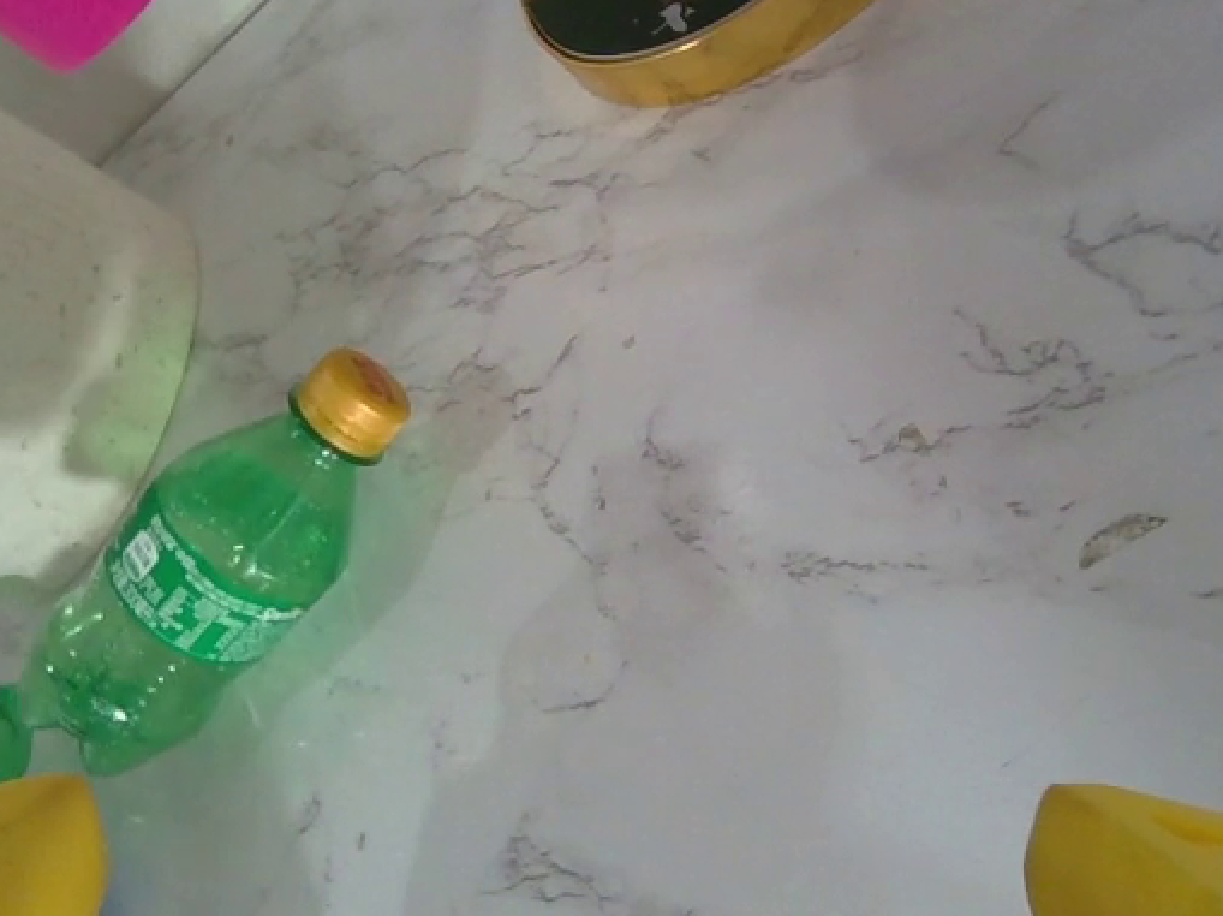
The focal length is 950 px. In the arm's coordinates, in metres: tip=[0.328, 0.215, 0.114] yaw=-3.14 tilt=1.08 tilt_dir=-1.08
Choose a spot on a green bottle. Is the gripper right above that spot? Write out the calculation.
Green bottle: at (224, 568)
Going straight down, the gripper lands at: (955, 878)
Error right in the image ≈ -0.164 m
Error up in the image ≈ 0.080 m
Image right, in the arm's axes = (cos(yaw), sin(yaw)) = (cos(-3.14), sin(-3.14)) = (-1.000, -0.002)
Image up, in the arm's axes = (-sin(yaw), cos(yaw)) = (0.002, -1.000)
Move = error right · image right + error up · image up = -0.164 · (-1.000, -0.002) + 0.080 · (0.002, -1.000) = (0.164, -0.080) m
Target = tip + move = (0.328, 0.215) + (0.164, -0.080) = (0.492, 0.135) m
Distance to move = √(0.164² + (-0.080)²) = 0.182 m
Lined up (within 0.02 m)? 0.182 ≥ 0.02, so no
